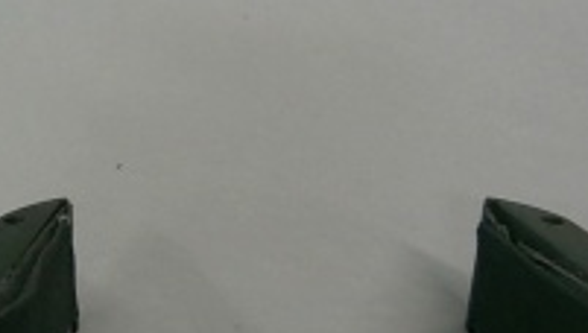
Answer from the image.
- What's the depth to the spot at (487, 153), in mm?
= 128
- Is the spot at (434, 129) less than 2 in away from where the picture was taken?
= Nope
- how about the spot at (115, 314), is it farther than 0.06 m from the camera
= Yep
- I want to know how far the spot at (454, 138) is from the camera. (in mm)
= 129
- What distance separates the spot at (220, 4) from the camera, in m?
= 0.144
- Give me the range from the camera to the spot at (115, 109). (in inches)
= 4.9
